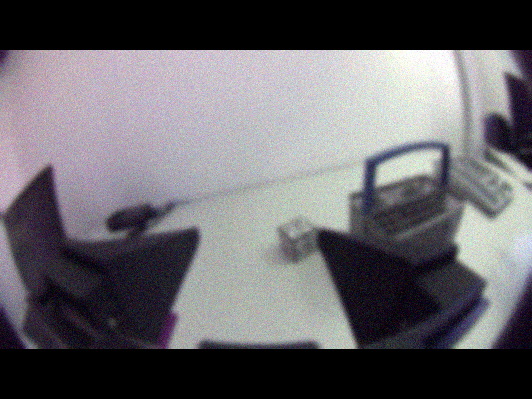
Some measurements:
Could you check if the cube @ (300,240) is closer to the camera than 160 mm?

No

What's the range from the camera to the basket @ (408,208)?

233 mm

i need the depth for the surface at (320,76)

629 mm

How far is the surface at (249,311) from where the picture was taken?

272 mm

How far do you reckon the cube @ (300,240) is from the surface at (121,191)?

889 mm

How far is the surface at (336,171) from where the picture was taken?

748 mm

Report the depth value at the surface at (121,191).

777 mm

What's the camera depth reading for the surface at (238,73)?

620 mm

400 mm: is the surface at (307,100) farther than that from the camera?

Yes

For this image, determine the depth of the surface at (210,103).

661 mm

